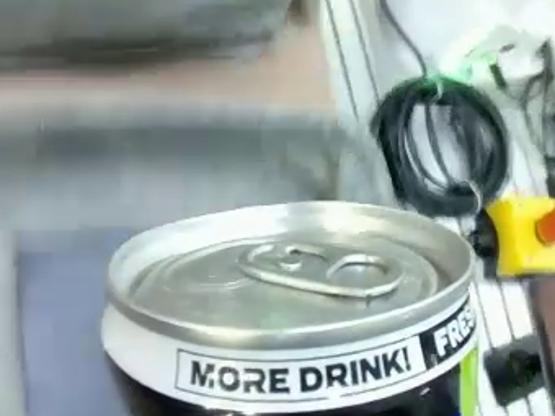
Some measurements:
### When you look at this picture and think about how far things are from the camera, which would you say is nearer, the surface at (123, 62) or the surface at (255, 345)?
surface at (255, 345)

### What distance is there between the surface at (87, 338) and the surface at (115, 413)? Measure in cm. Digits only.
4.2

### From where this photo was taken, how far away is the surface at (554, 376)? Measure in cm. Digits only.
47.7

### The surface at (85, 281) — depth? Measure in cm. Digits only.
31.0

### How far back from the lens is the surface at (115, 413)? Measure in cm. Digits only.
29.1

### distance from the surface at (123, 62) to the surface at (38, 22)? Measure in cm. Digits only.
7.5

